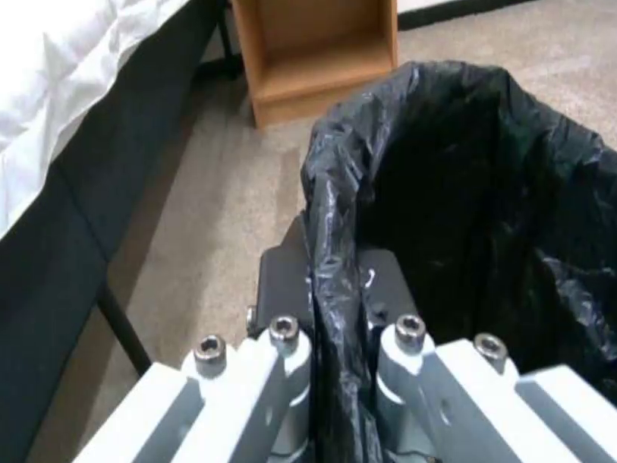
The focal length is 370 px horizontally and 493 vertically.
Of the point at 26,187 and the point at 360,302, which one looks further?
the point at 26,187

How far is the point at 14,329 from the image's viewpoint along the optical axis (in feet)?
1.052

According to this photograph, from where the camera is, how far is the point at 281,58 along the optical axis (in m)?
1.180

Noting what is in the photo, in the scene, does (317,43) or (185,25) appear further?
(317,43)

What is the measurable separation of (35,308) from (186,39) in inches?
24.45

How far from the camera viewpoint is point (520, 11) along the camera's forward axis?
3.968 feet

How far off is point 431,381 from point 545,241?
15.1 cm

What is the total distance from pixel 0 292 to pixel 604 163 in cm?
43.8

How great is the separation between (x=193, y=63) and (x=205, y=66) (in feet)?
1.686

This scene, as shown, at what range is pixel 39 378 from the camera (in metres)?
0.345

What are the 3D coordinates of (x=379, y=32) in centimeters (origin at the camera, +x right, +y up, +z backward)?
(21.5, 45.3, -114.2)

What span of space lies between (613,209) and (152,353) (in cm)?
63.2

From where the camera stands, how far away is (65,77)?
13.68 inches

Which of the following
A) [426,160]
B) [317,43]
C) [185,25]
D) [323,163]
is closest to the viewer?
[323,163]

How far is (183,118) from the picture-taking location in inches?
46.97

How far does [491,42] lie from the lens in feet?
3.668

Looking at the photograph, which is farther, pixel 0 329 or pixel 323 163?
pixel 0 329

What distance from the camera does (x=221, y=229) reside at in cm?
80.7

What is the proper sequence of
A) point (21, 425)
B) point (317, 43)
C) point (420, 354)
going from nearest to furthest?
point (420, 354)
point (21, 425)
point (317, 43)

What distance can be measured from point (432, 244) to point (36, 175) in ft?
1.046

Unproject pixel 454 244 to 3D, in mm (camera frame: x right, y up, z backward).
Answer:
(78, -5, -202)

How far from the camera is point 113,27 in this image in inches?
17.87

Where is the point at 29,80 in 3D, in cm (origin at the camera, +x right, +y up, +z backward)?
(-23.2, 9.4, -29.4)
